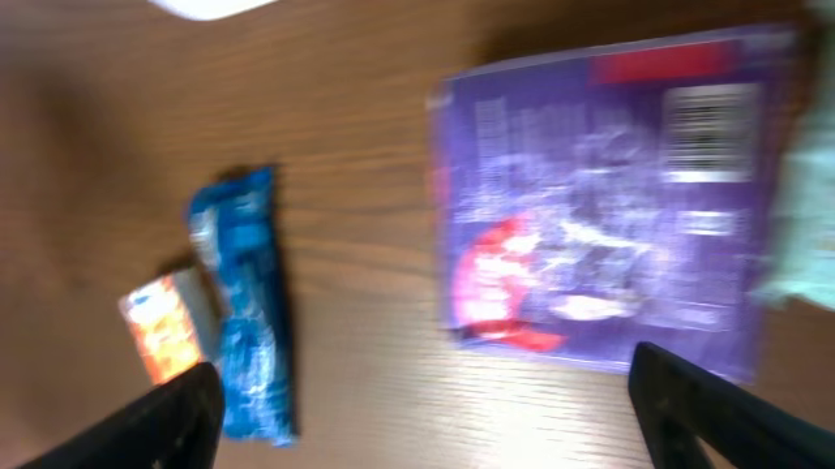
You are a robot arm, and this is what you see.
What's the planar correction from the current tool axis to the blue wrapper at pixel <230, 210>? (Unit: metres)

left 0.112, down 0.022

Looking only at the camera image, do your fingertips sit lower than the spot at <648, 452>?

no

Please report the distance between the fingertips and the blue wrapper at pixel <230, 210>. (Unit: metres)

0.201

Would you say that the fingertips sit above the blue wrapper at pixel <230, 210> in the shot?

no

